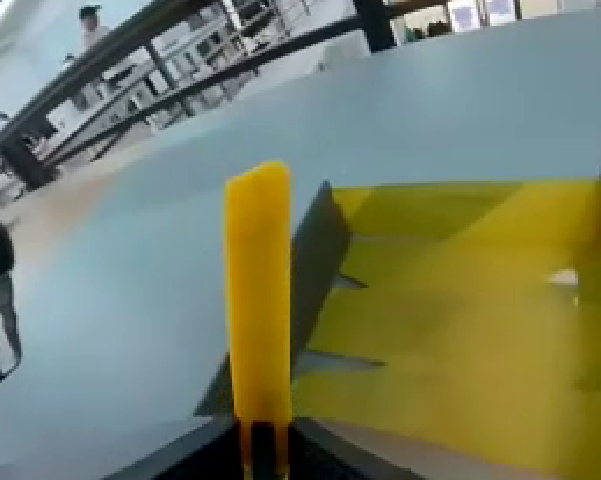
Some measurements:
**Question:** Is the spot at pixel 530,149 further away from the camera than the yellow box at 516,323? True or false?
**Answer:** true

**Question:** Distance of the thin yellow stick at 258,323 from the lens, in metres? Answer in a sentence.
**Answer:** From where the picture was taken, the thin yellow stick at 258,323 is about 0.096 metres away.

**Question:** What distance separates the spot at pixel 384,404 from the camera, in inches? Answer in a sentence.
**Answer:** The depth of the spot at pixel 384,404 is 6.6 inches.

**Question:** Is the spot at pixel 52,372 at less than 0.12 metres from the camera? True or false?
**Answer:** false

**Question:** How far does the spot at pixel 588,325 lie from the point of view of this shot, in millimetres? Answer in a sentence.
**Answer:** The depth of the spot at pixel 588,325 is 151 millimetres.

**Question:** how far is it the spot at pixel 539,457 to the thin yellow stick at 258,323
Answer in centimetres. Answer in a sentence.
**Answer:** The distance of the spot at pixel 539,457 from the thin yellow stick at 258,323 is about 13.7 centimetres.

